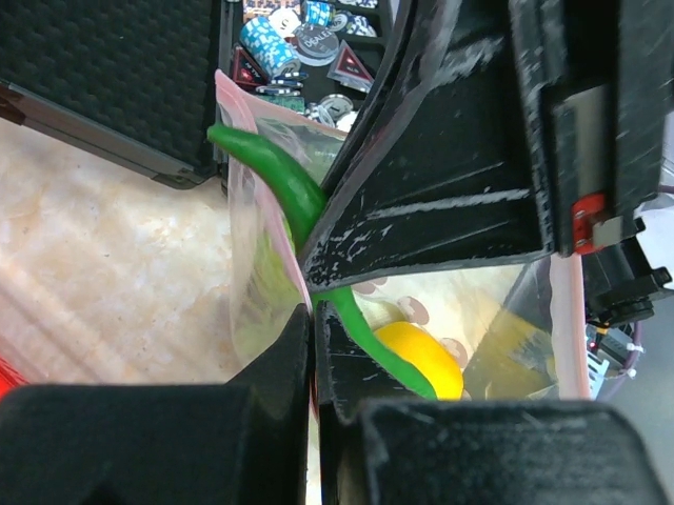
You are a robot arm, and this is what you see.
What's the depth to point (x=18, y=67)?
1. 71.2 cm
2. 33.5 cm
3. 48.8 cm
2

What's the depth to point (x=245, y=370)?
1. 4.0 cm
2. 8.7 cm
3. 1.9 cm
2

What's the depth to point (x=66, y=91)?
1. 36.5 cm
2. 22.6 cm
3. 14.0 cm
1

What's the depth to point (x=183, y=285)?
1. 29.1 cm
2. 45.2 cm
2

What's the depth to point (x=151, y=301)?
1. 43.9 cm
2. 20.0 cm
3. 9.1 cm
1

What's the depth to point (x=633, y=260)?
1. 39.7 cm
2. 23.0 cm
1

